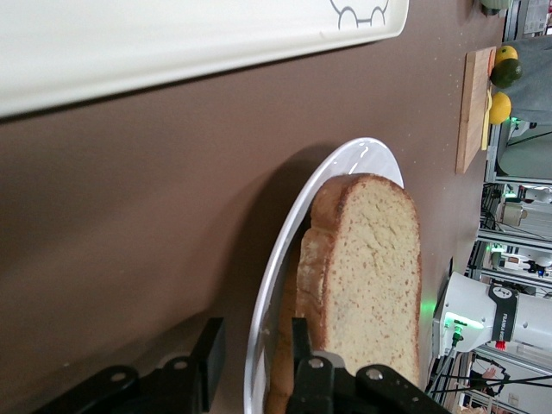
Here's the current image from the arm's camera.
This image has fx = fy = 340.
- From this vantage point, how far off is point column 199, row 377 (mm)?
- 119 millimeters.
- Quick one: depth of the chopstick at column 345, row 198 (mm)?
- The camera can't see the chopstick from here.
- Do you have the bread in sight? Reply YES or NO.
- YES.
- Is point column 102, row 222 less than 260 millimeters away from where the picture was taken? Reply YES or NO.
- YES.
